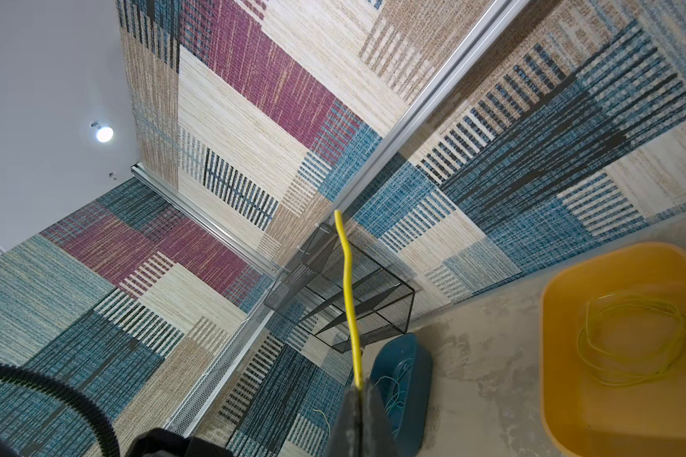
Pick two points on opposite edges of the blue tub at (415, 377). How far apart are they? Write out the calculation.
True size: about 21.3 cm
Opposite edges: (390, 341), (424, 429)
Apparent size = sqrt((424 - 390)^2 + (429 - 341)^2) = 94 px
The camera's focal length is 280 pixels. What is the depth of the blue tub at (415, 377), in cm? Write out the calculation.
Depth = focal length * true size / apparent size = 280 * 21.3 / 94 = 63.4 cm
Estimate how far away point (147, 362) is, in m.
0.727
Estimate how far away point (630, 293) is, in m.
0.385
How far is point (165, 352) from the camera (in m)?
0.755
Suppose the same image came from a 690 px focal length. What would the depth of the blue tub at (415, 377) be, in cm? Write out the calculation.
Depth = focal length * true size / apparent size = 690 * 21.3 / 94 = 156.4 cm
